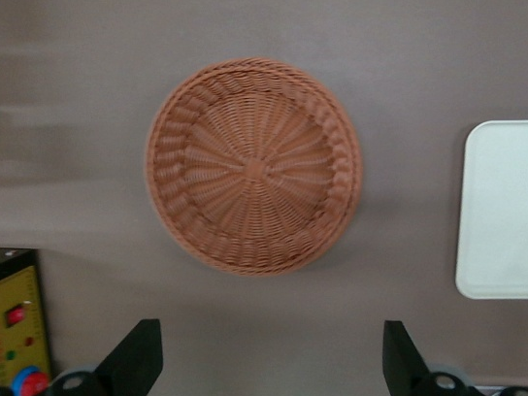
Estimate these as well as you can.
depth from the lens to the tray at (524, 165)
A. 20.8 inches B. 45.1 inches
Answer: A
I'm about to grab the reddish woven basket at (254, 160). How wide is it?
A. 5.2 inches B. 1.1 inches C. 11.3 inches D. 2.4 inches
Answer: C
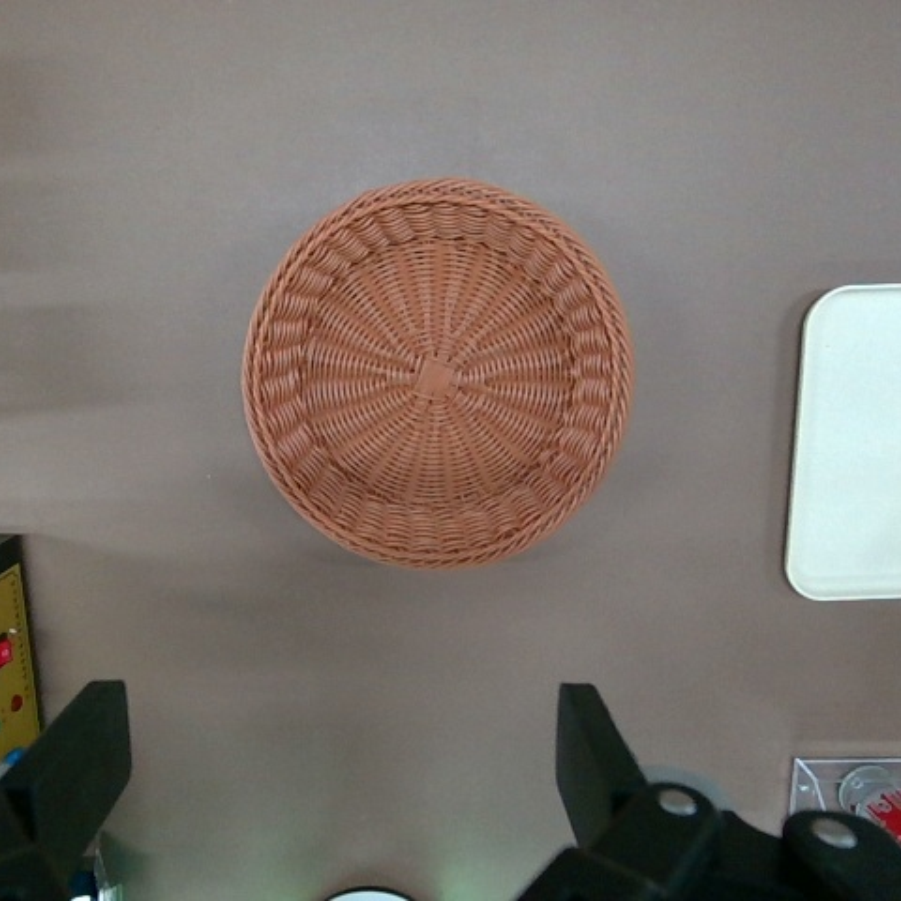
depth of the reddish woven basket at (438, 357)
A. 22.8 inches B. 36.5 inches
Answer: A
